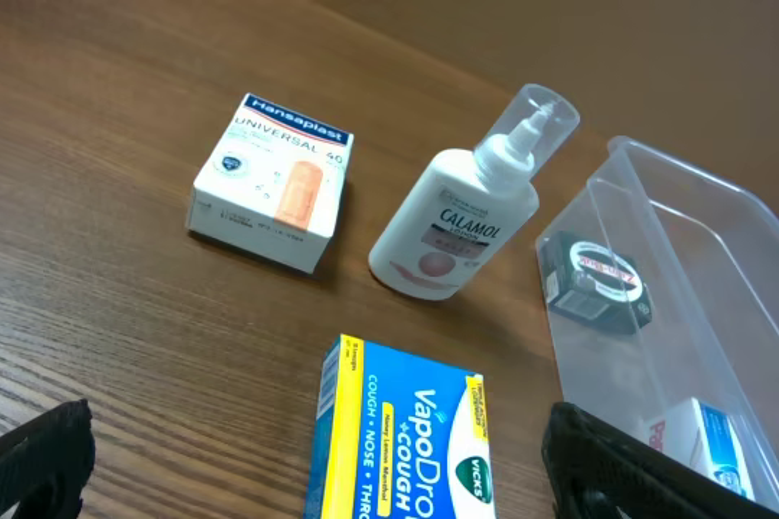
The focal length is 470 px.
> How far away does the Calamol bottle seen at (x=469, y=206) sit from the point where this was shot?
~239 mm.
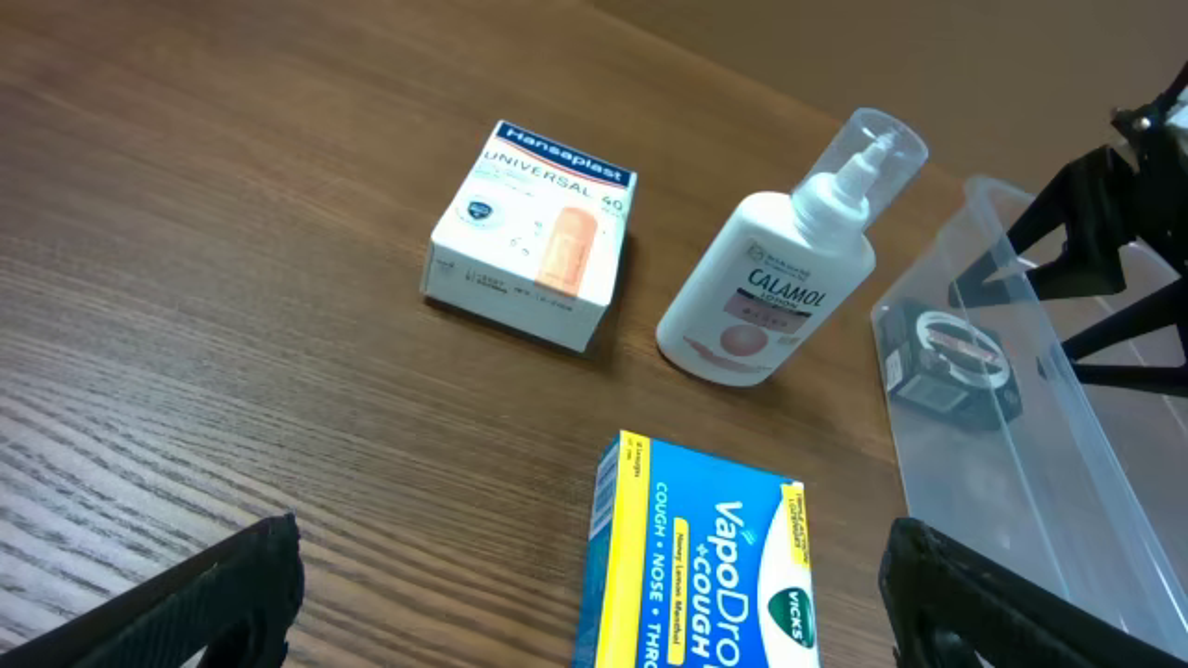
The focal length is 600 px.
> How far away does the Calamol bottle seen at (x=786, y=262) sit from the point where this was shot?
~238 mm.
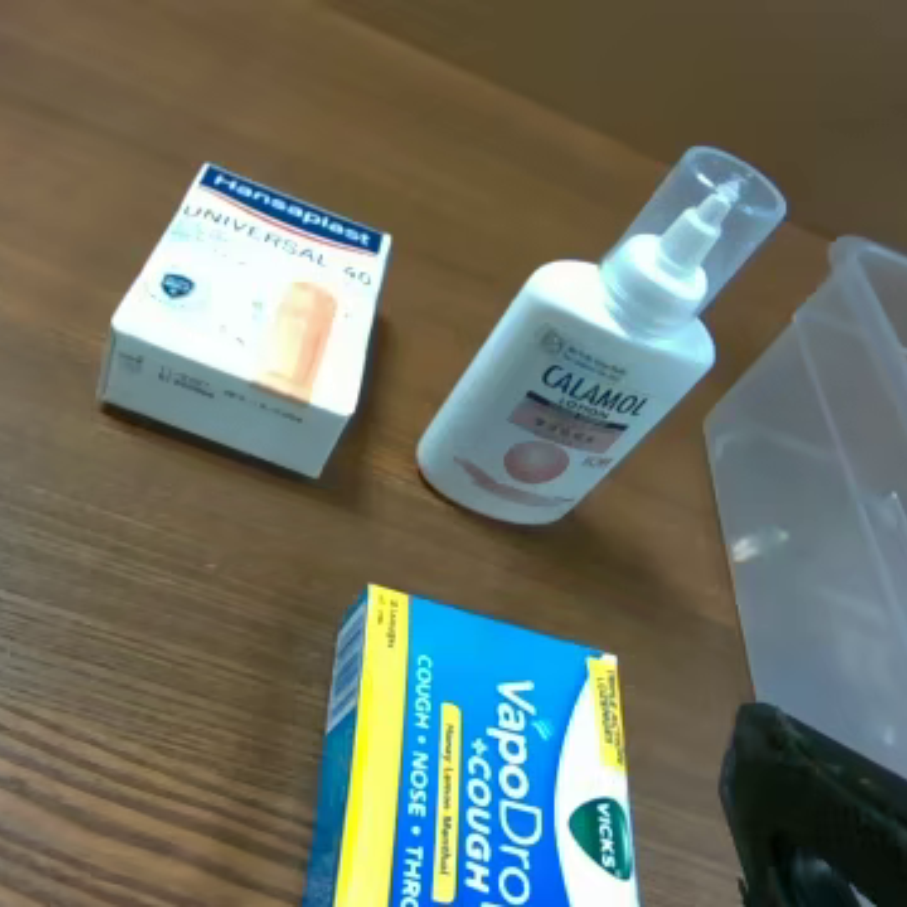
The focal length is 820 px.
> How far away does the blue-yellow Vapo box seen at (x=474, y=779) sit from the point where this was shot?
~203 mm.
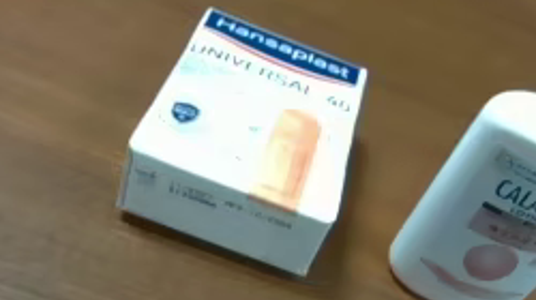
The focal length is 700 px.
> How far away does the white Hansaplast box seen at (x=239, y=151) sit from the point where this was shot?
~263 mm.
